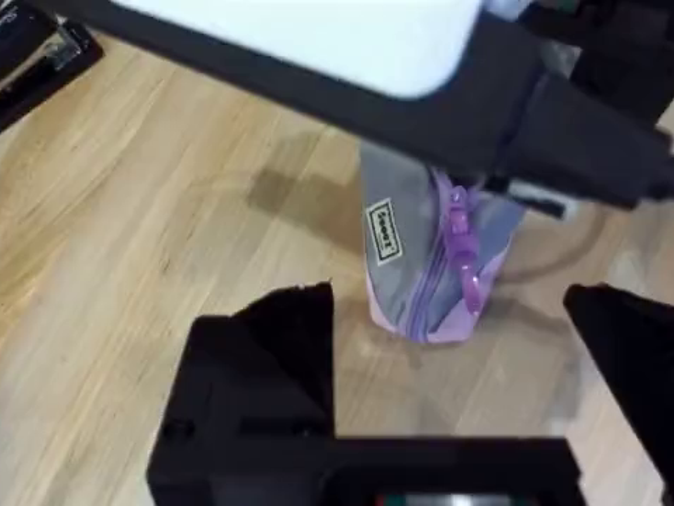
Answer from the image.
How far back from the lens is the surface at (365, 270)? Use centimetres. approximately 37.0 centimeters
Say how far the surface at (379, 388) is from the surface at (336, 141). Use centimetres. approximately 18.6 centimeters
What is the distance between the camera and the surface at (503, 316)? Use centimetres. approximately 35.5 centimeters
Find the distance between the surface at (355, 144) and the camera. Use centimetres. approximately 39.1 centimeters
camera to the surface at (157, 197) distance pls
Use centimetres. approximately 39.9 centimeters
